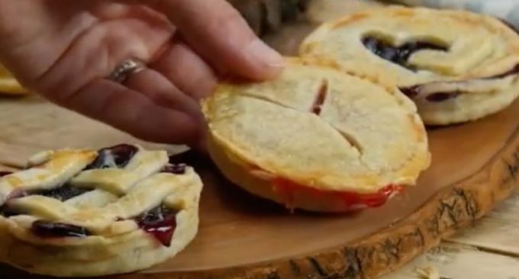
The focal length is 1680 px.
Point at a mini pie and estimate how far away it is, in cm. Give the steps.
Location: (317, 138)
Endpoints: (208, 126), (428, 152)
Apparent size = √((428 − 208)² + (152 − 126)²) = 222 px
Physical size ≈ 8.8 cm
Depth = focal length × physical size / apparent size = 1680 × 8.8 / 222 = 66.6 cm
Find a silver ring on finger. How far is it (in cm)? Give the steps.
Location: (126, 70)
Endpoints: (108, 79), (141, 62)
Apparent size = √((141 − 108)² + (79 − 62)²) = 37 px
Physical size ≈ 1.7 cm
Depth = focal length × physical size / apparent size = 1680 × 1.7 / 37 = 77.2 cm
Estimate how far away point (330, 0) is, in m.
0.908
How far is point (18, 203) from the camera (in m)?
0.612
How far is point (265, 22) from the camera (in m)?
0.859
